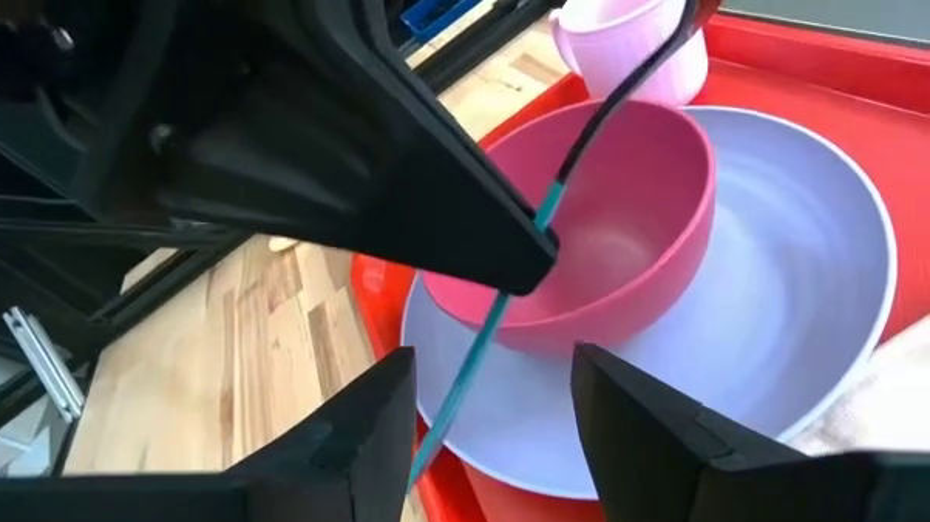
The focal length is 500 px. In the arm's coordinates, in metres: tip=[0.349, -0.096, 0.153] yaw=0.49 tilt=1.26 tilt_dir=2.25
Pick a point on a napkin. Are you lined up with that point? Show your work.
Napkin: pixel (876, 419)
Where the gripper would land if it went straight down: (493, 365)
Error right in the picture: about 0.093 m
Error up in the picture: about 0.038 m (as if seen from straight overhead; perspective puts the point's pixel below the landing spot)
Picture right, in the arm's axes = (cos(yaw), sin(yaw)) = (cos(0.49), sin(0.49)) = (0.882, 0.471)
Picture up, in the arm's axes = (-sin(yaw), cos(yaw)) = (-0.471, 0.882)
Move = error right * picture right + error up * picture up = 0.093 * (0.882, 0.471) + 0.038 * (-0.471, 0.882) = (0.064, 0.077) m
Goal = tip + move = (0.349, -0.096) + (0.064, 0.077) = (0.413, -0.019) m
Length of the move = sqrt(0.064^2 + 0.077^2) = 0.100 m
Lined up (within 0.02 m)? 0.100 >= 0.02, so no
